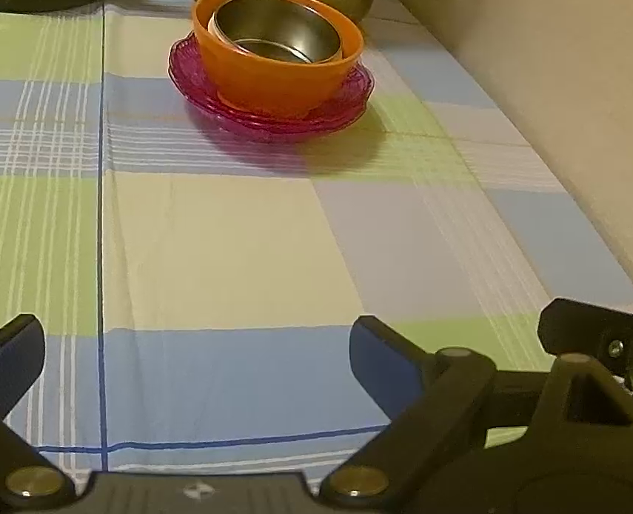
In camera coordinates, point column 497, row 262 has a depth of 448 mm.
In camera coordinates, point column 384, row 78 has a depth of 626 mm.
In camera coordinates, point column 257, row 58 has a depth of 399 mm.
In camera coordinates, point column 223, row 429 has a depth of 292 mm.
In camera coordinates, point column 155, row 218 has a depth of 384 mm.
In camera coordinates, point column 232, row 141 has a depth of 471 mm.
